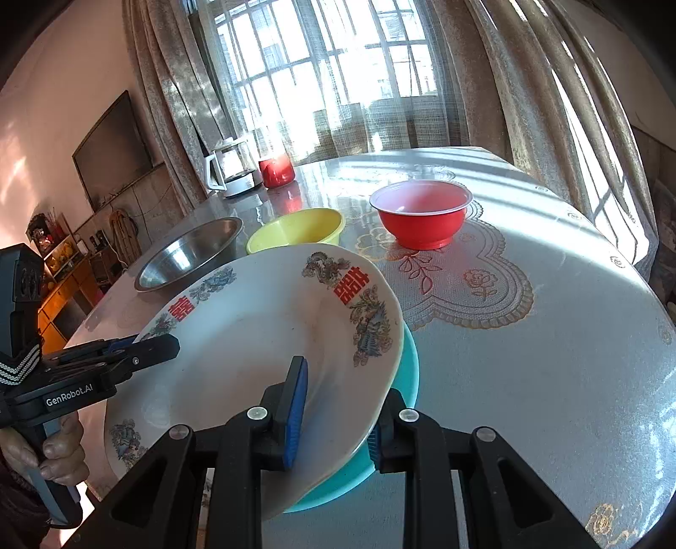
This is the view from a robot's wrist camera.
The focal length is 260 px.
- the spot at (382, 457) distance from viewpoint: 0.066 m
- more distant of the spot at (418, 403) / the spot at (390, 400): the spot at (418, 403)
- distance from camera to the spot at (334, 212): 0.299 m
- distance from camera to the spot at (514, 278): 0.202 m
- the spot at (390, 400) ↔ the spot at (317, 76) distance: 1.245 m
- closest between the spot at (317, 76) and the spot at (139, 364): the spot at (139, 364)
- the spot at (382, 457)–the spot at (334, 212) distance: 0.276 m
